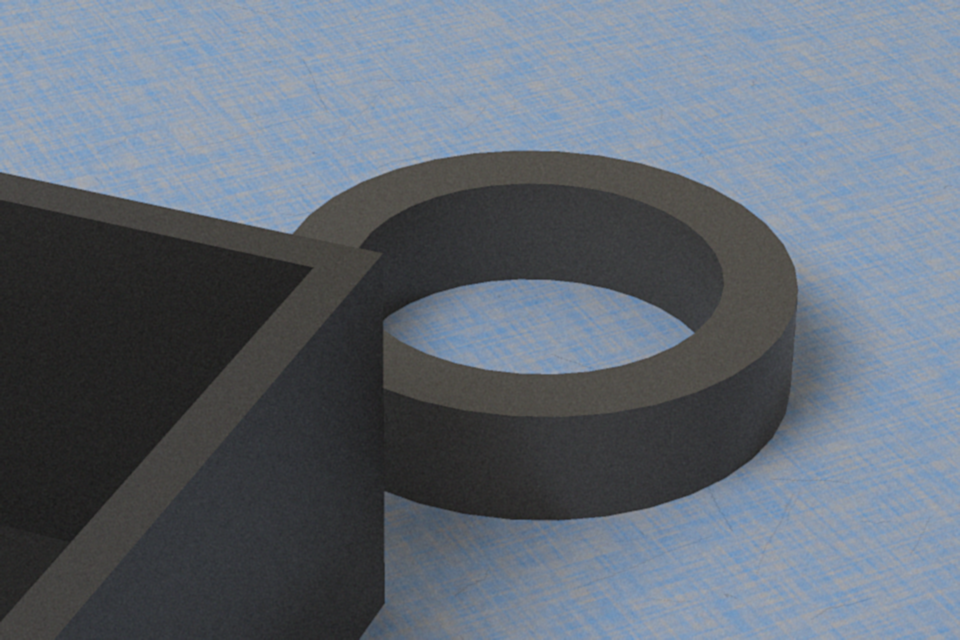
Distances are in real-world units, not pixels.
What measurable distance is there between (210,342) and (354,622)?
58 millimetres

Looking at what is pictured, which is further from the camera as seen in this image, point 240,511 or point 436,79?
point 436,79

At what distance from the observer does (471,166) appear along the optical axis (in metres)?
0.646

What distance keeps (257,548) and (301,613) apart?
0.029 meters

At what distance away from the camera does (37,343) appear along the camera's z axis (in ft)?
1.775

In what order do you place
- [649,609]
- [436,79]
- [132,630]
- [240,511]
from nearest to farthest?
[132,630] < [240,511] < [649,609] < [436,79]

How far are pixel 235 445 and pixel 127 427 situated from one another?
79 mm

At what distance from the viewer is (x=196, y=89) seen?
0.728 meters

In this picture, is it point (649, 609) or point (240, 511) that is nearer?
point (240, 511)

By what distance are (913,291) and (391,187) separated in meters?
0.116

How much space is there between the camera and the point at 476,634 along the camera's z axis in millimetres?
545

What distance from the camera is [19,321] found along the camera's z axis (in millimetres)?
540

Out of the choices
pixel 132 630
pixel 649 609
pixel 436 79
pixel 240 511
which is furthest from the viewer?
pixel 436 79

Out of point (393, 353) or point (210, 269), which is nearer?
point (210, 269)

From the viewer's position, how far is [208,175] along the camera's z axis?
2.268 feet

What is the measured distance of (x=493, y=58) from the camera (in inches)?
29.31

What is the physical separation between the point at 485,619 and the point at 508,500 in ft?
0.106

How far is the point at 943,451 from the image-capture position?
23.52 inches

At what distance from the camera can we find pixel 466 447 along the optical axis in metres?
0.569

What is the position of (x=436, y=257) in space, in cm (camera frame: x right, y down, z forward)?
(-0.9, -1.3, 64.2)

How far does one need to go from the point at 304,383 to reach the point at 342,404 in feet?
0.065

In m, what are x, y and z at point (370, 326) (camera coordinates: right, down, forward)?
(-0.019, 0.001, 0.515)

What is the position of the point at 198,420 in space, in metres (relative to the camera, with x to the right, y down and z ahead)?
(-0.044, 0.016, 0.468)
